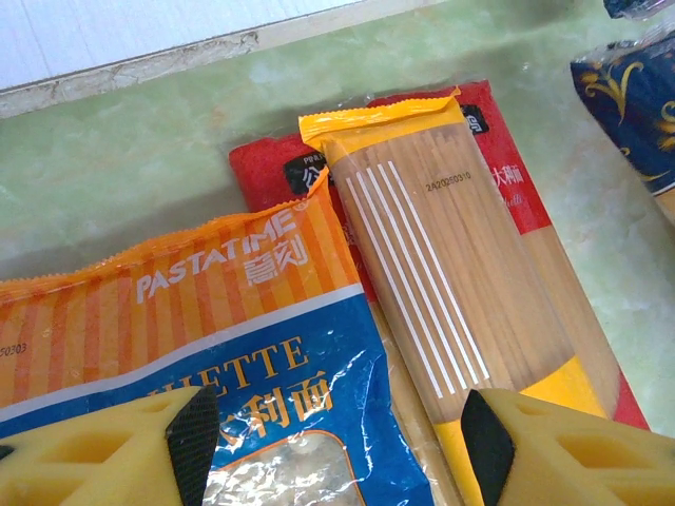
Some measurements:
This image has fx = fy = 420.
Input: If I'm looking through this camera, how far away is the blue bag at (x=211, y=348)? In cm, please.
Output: 15.8cm
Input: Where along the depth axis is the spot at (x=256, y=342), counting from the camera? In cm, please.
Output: 16.0cm
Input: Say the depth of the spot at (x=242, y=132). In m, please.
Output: 0.247m
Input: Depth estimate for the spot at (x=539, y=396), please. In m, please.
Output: 0.181m
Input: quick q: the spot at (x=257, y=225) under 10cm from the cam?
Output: no
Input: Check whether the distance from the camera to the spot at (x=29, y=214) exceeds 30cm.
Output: no
